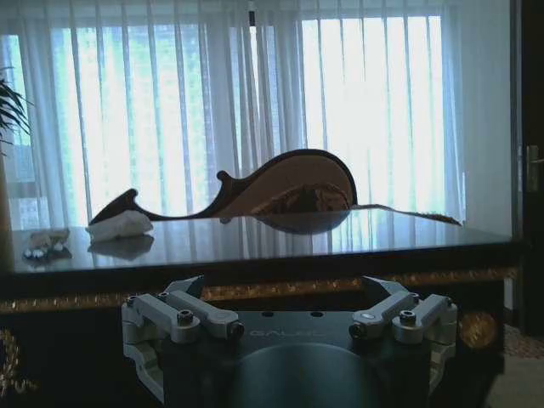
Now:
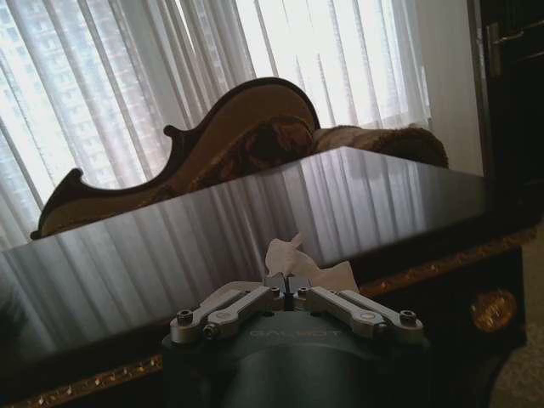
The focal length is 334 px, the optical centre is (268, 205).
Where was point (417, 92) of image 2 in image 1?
[456, 195]
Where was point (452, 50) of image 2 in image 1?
[493, 162]
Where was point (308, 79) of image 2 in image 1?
[355, 161]
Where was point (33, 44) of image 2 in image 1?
[131, 85]
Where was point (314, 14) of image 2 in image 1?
[371, 108]
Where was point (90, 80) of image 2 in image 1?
[166, 121]
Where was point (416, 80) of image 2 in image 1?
[457, 184]
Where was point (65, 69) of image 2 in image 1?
[149, 108]
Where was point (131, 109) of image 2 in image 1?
[192, 152]
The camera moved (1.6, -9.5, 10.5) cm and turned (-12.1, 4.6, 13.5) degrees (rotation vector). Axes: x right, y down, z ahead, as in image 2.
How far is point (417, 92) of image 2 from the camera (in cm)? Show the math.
Same point in image 1: (456, 195)
Lens distortion: small
Without the rotation = (456, 195) rotated by (12.1, -4.6, -13.5) degrees = (414, 84)
Parallax in y = 84 - 92 = -8 px, too small to triangulate
Depth ≈ 261.4 cm
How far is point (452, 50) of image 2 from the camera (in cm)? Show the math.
Same point in image 1: (493, 162)
Lens distortion: small
Without the rotation = (493, 162) rotated by (12.1, -4.6, -13.5) degrees = (445, 41)
Parallax in y = 41 - 50 = -9 px, too small to triangulate
Depth ≈ 176.9 cm
